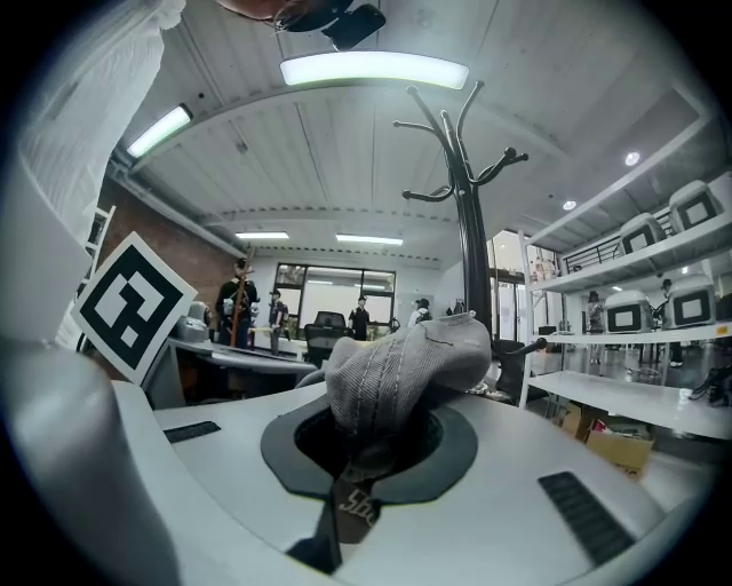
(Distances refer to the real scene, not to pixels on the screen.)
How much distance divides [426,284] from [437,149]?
3.060 metres

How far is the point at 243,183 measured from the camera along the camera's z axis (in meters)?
2.020

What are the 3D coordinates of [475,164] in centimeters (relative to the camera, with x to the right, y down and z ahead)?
(118.2, -145.4, 151.1)

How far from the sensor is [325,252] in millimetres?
4277

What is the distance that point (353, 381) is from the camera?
0.226 feet

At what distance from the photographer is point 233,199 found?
2.361m

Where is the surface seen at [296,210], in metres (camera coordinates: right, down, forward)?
(-1.295, -1.447, 2.725)

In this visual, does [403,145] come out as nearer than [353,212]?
Yes

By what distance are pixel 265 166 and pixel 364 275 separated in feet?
9.757

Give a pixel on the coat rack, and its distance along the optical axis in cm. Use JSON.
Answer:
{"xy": [469, 229], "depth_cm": 29.4}

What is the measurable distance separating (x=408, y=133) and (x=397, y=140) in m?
0.140

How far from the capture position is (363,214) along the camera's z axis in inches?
106.76

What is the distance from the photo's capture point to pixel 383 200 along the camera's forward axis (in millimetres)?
2413

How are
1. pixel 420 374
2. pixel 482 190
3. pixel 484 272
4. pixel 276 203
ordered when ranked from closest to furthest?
pixel 420 374 → pixel 484 272 → pixel 482 190 → pixel 276 203

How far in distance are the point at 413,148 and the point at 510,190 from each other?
56.63 inches

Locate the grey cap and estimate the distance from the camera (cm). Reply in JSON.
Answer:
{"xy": [402, 369], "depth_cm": 7.1}

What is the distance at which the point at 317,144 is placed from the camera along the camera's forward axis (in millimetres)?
1511

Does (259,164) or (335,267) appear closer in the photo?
(259,164)

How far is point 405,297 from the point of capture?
4100 mm
